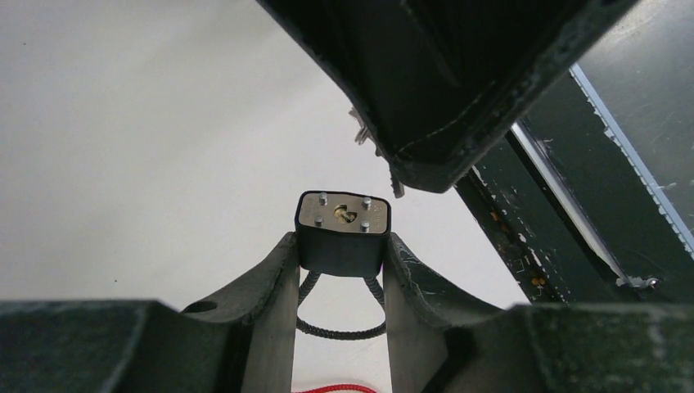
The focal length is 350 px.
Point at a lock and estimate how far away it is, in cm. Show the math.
Pixel: (340, 219)
Endpoints: (295, 231), (387, 237)
Size in the image = sqrt((387 - 295)^2 + (237 - 231)^2) = 92 px
True size ≈ 3.2 cm
Depth = focal length * true size / size in the image = 350 * 3.2 / 92 = 12.2 cm
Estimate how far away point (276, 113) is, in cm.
33.5
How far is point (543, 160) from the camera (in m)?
0.324
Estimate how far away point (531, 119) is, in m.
0.318
